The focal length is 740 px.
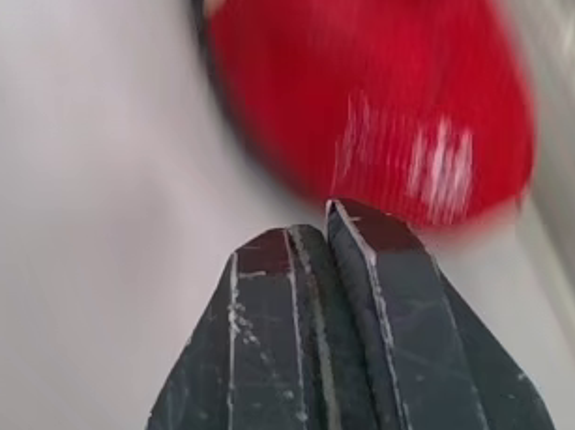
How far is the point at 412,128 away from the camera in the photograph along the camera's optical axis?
0.159 meters

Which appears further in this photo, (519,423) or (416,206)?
(416,206)

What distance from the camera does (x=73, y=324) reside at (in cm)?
13.0

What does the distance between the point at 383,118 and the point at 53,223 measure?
0.071 m

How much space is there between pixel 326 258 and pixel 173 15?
99 millimetres

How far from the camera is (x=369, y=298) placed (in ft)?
0.225

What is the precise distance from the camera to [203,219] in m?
0.149

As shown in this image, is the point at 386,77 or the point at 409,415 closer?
the point at 409,415

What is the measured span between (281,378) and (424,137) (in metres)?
0.106

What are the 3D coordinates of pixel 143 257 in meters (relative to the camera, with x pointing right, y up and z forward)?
(-0.027, -0.008, 0.140)

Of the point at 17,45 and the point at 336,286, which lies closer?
the point at 336,286

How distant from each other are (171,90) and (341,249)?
8.8cm

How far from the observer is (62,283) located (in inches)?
5.16

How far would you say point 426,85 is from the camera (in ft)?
0.531

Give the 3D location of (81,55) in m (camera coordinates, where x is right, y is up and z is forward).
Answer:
(-0.042, 0.033, 0.147)

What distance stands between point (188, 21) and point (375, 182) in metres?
0.054

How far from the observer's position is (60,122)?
14.1 cm

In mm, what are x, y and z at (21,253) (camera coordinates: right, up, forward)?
(-47, -7, 129)

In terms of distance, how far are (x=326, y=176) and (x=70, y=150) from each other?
5.4cm

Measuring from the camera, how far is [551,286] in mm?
199

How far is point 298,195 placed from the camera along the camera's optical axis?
162 millimetres
